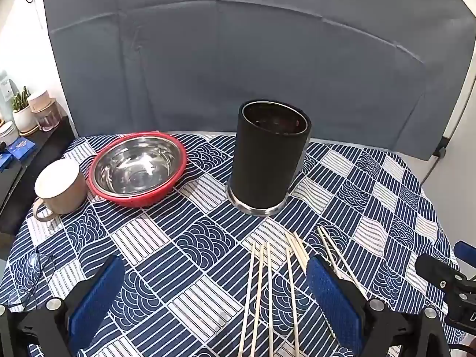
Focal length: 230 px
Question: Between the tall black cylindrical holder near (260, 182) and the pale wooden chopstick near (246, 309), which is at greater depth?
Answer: the tall black cylindrical holder

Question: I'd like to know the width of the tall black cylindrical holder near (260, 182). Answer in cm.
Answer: 9.7 cm

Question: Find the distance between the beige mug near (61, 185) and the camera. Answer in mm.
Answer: 326 mm

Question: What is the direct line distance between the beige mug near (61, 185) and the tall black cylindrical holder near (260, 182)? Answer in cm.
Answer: 33.5 cm

